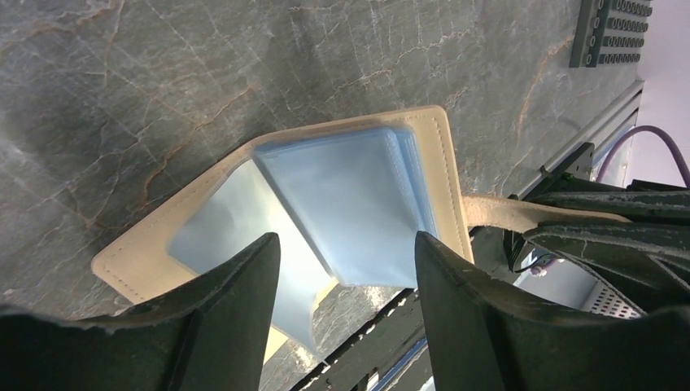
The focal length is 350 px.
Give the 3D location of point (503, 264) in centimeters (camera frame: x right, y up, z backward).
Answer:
(16.0, -7.1, -36.7)

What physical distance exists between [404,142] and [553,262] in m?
0.43

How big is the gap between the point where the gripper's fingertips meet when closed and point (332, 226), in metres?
0.02

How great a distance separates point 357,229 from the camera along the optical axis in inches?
6.42

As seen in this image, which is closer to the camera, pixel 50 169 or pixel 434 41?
pixel 50 169

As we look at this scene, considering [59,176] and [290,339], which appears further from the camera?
[290,339]

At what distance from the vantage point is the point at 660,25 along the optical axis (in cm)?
48.3

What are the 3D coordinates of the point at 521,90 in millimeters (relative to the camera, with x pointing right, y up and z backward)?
(146, 90, -298)

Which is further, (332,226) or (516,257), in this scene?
(516,257)

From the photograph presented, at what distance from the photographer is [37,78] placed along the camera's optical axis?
0.11 m

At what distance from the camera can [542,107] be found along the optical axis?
0.33 meters

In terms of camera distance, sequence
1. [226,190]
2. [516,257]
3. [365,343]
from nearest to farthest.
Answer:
[226,190] → [365,343] → [516,257]

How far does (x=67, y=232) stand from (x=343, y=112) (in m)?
0.13

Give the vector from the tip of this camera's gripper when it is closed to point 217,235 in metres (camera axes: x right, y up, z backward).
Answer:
(-0.057, 0.001, -0.007)

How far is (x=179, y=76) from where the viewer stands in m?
0.13

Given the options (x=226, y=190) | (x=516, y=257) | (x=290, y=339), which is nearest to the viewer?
(x=226, y=190)

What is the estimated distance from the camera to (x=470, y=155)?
10.80 inches

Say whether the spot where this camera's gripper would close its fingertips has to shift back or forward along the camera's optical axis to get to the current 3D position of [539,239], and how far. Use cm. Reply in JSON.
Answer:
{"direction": "back", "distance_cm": 1.8}

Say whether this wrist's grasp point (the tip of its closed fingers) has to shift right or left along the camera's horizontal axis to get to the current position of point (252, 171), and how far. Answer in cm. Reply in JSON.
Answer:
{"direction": "left", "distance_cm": 4.2}

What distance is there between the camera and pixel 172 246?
14.6 centimetres

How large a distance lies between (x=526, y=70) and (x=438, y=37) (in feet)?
0.41

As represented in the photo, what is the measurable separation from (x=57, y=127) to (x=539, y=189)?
1.301ft

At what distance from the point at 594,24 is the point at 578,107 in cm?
9.0

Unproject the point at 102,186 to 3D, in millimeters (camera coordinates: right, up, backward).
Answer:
(-88, 3, -124)

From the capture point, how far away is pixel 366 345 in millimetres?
254

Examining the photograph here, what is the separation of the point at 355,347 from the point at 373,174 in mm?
156

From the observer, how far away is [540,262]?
1.423 feet
